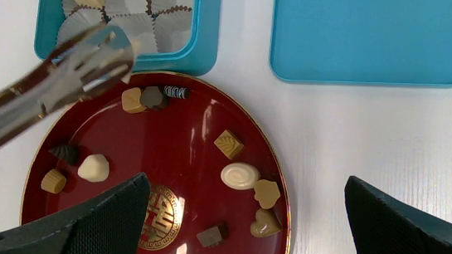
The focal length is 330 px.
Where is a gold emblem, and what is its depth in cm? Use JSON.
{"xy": [162, 222], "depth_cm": 34.0}
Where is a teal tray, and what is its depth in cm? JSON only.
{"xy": [387, 16], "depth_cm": 31.1}
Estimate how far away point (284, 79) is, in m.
0.326
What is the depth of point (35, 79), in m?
0.211
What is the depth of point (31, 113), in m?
0.210
